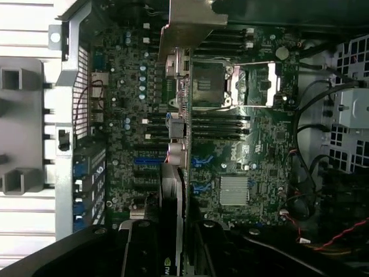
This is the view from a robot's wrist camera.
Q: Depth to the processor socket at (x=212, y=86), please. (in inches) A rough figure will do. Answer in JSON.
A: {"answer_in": 15}
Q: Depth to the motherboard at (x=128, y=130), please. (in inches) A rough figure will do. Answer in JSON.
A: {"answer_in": 15}
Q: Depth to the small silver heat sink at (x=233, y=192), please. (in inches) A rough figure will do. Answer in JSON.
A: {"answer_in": 15}
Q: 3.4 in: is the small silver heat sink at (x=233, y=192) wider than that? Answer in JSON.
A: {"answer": false}
